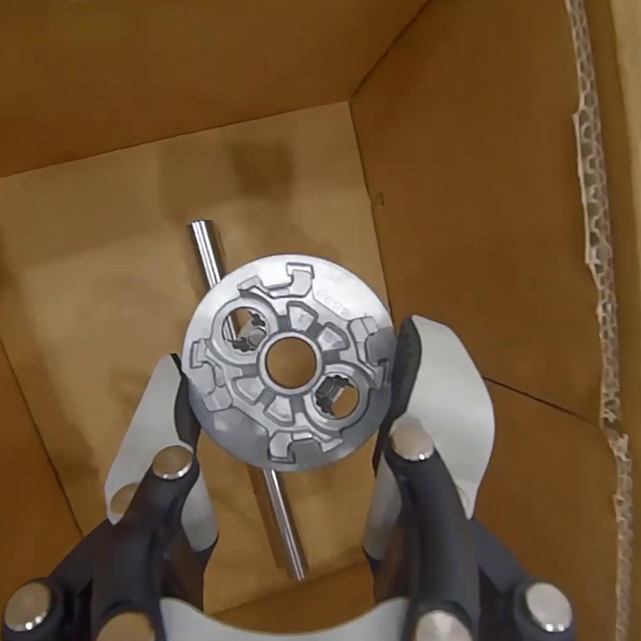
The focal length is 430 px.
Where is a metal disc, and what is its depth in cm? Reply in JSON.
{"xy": [272, 422], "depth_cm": 11.2}
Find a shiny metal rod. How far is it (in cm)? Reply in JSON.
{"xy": [288, 549], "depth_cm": 27.0}
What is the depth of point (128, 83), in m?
0.154
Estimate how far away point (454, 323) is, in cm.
19.8
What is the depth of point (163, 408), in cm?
10.4
